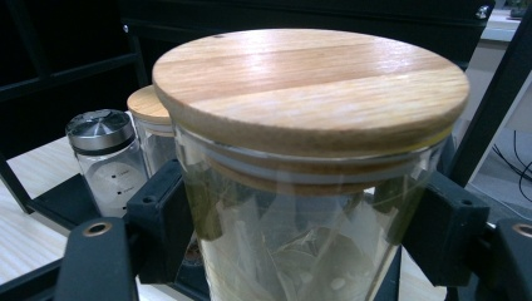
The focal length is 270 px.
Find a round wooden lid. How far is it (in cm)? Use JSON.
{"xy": [297, 92], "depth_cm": 5.5}
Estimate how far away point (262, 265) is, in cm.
6.4
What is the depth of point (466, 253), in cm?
7.2
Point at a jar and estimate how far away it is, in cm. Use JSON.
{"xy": [315, 112], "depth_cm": 4.8}
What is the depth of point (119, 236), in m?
0.061
